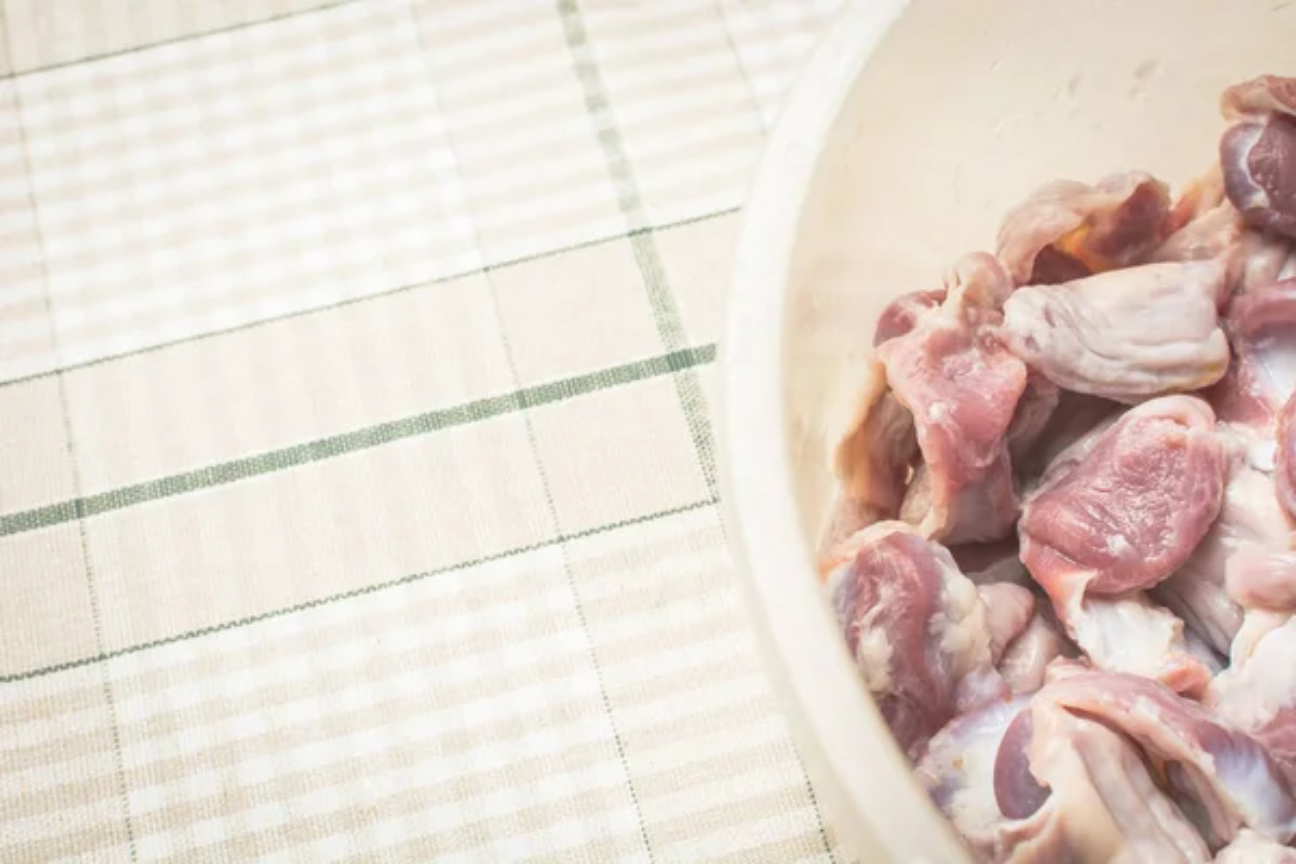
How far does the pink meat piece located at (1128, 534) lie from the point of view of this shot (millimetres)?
Maybe 401 millimetres.
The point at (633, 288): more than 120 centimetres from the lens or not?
No
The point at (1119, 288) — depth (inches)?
I'd estimate 16.4 inches.
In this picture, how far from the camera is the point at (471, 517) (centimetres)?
Around 48.9 centimetres.
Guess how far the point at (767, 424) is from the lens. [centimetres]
I'd estimate 37.1 centimetres.
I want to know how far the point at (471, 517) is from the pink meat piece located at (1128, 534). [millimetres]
My estimate is 152 millimetres.
